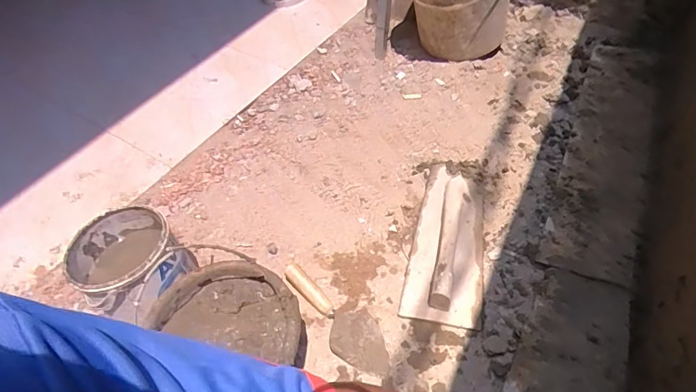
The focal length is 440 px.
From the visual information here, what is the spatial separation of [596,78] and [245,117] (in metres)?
0.99

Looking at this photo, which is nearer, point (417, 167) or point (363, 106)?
point (417, 167)

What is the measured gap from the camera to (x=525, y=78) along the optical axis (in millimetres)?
1263

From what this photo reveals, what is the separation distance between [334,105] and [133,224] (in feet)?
2.03

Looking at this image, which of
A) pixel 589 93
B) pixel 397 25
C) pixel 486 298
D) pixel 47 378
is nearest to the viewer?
pixel 47 378

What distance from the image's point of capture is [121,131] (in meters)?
1.28

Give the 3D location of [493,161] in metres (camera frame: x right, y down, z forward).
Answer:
(0.352, -0.084, 1.074)

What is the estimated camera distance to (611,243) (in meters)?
0.90

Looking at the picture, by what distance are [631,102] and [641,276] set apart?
51.8 centimetres

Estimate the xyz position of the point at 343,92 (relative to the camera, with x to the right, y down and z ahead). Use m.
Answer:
(-0.014, -0.298, 1.276)

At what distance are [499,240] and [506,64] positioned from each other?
0.63 m

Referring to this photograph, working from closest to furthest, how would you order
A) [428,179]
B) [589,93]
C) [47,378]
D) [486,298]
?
1. [47,378]
2. [486,298]
3. [428,179]
4. [589,93]

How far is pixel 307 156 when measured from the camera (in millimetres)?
1126

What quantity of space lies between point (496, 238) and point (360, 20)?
847 millimetres

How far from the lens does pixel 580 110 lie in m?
1.16

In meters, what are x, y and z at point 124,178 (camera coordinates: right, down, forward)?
(-0.575, -0.046, 1.141)

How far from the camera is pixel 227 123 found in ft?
4.02

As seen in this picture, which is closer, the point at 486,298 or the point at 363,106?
the point at 486,298

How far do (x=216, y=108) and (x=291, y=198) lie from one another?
1.569ft

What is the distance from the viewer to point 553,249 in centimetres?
90.5

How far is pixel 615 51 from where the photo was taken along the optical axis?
1.29 m

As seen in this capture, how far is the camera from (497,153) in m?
1.09
